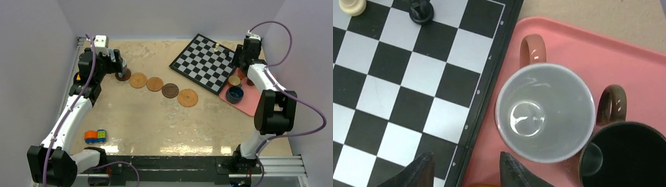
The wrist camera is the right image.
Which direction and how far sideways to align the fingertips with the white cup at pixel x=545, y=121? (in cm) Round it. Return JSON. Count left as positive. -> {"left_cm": -7}
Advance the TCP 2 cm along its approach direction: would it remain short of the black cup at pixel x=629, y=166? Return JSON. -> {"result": true}
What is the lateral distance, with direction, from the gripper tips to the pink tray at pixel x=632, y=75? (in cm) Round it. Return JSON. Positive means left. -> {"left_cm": -16}
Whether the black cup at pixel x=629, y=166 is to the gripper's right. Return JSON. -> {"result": true}
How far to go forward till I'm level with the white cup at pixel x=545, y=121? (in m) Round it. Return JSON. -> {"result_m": 0.08}
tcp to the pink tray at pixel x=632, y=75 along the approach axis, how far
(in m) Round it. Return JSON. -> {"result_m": 0.13}
